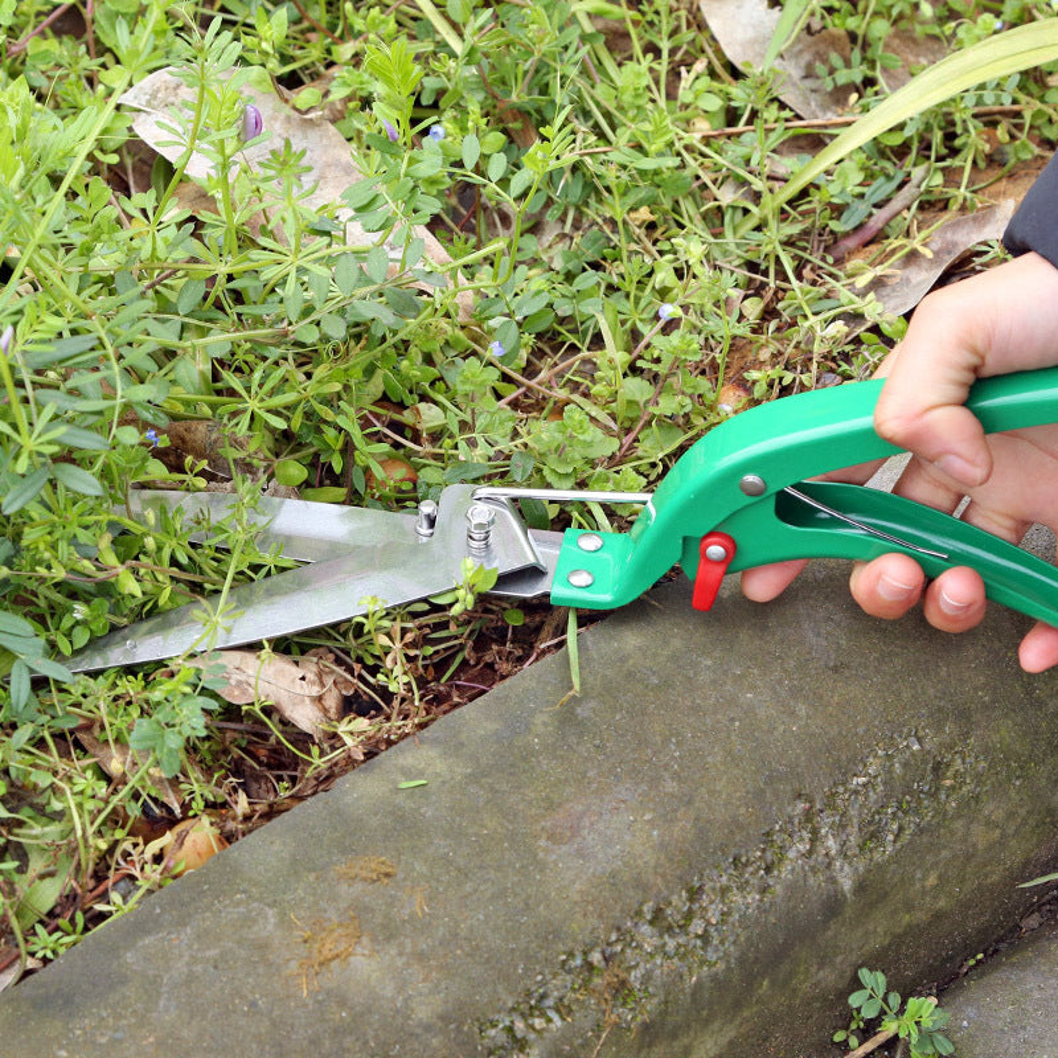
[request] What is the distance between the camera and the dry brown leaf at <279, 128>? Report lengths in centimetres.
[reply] Roughly 70.5 cm.
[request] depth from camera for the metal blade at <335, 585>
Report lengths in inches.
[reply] 23.0 in from the camera.
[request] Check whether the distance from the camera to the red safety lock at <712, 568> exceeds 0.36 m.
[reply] yes
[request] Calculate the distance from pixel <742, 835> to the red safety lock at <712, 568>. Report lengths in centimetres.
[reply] Around 8.3 cm.
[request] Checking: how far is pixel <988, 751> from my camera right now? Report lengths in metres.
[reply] Looks like 0.560 m.
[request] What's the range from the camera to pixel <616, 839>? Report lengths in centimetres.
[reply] Looks like 52.1 cm.
